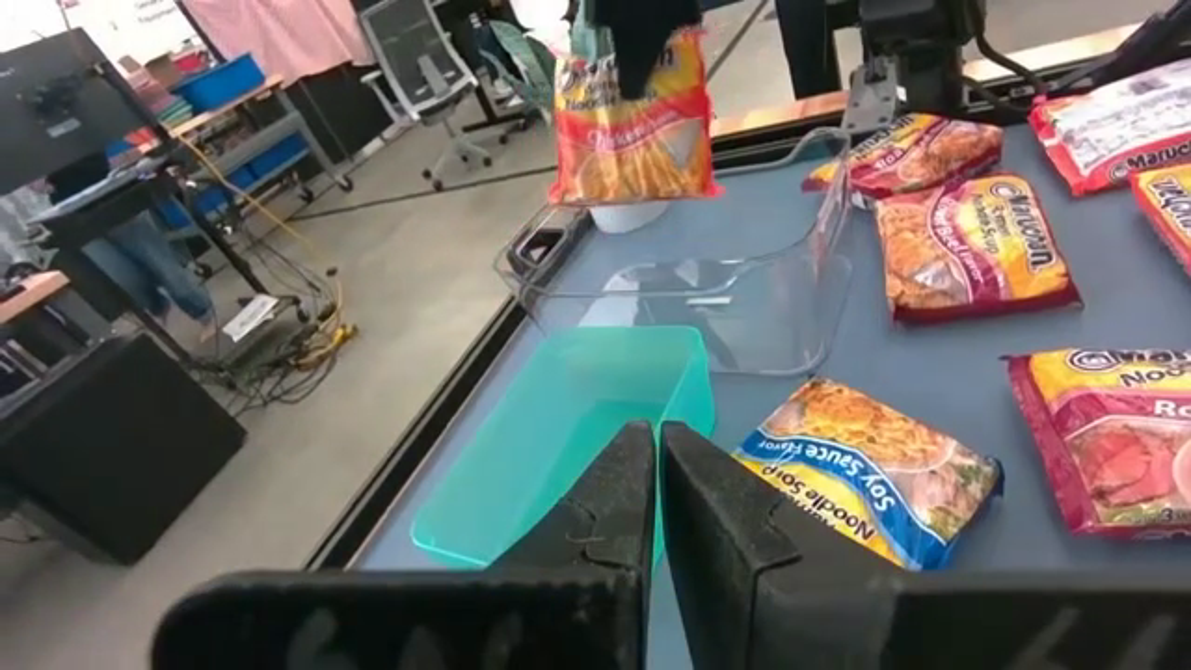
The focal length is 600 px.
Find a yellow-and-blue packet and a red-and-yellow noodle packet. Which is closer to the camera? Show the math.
Yellow-and-blue packet: pixel (890, 482), depth: about 29.1 cm
Red-and-yellow noodle packet: pixel (635, 142), depth: about 40.9 cm
Depths: 29.1 < 40.9
Closer to the camera: yellow-and-blue packet
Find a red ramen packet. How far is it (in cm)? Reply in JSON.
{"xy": [1113, 131], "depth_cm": 43.9}
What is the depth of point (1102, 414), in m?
0.272
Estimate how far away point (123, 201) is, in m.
2.631
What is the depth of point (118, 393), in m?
2.099
